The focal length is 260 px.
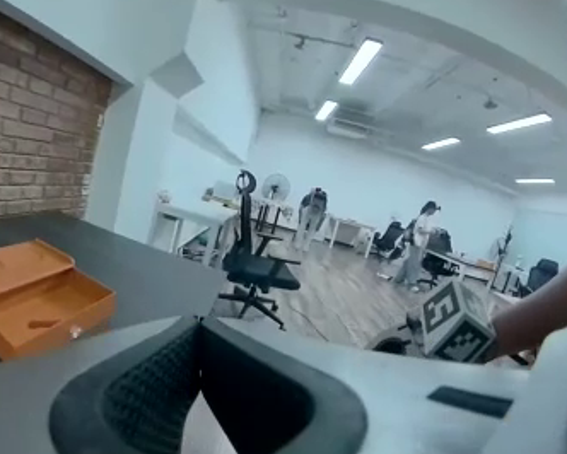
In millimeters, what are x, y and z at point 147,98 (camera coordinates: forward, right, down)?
(1057, -647, -646)

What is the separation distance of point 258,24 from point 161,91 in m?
2.519

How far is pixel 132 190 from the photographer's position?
1.173m

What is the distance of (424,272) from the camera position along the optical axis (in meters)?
5.237

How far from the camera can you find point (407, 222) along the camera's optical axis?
251.11 inches

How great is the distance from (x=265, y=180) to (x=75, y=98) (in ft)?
16.553

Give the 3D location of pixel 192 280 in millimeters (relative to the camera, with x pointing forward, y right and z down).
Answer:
(763, -273, 173)

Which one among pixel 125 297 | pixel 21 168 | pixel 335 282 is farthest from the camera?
pixel 335 282

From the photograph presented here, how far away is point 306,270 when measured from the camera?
423.4 cm

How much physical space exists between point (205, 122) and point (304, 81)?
3.253m

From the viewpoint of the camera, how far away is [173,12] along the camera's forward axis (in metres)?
0.926

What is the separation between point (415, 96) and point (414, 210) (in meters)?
2.826

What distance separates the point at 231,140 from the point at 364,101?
10.759 feet

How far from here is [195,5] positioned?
3.069 ft

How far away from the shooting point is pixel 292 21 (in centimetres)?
270.5

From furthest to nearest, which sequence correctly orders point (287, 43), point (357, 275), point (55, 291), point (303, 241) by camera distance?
point (303, 241) > point (357, 275) > point (287, 43) > point (55, 291)

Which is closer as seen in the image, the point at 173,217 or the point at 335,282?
the point at 173,217

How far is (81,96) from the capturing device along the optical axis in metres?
0.794

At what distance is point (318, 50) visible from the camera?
11.137ft

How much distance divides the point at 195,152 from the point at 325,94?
363.6 centimetres

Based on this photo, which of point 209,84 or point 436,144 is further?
point 436,144

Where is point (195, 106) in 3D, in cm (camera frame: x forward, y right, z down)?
(178.8, -64.7, -94.2)

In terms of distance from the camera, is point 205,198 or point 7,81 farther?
point 205,198
